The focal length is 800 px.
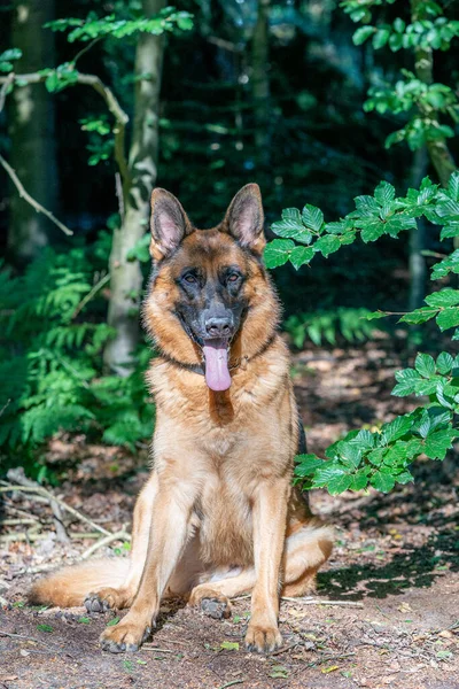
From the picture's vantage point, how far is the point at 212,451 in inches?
173

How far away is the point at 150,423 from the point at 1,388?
1403 mm

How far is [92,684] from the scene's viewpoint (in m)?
3.51

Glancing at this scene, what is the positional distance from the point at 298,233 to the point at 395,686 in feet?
7.01

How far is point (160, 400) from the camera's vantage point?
15.1ft

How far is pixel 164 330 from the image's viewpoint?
4.68 metres

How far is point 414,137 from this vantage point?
242 inches

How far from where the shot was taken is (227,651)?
13.1 feet

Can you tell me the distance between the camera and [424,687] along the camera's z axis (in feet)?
11.7

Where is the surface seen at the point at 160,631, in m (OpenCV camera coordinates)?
(-0.37, 1.51, 4.25)

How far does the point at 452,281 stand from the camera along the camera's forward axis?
12055 mm

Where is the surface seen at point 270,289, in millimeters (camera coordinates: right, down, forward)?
(242, -323, 4773)

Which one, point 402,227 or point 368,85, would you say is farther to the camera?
point 368,85

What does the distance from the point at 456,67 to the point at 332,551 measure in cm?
766

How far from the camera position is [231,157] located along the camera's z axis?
33.6ft

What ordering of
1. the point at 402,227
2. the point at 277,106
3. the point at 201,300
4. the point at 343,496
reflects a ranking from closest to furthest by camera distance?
the point at 402,227 < the point at 201,300 < the point at 343,496 < the point at 277,106

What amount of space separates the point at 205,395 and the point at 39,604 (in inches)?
59.6

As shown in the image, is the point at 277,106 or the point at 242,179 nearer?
the point at 242,179

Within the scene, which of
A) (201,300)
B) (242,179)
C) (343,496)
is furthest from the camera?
(242,179)

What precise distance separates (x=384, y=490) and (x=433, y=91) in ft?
11.6

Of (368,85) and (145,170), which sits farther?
(368,85)

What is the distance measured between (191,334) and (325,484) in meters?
1.18

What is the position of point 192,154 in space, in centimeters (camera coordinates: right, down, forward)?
(-52, -267, 1132)
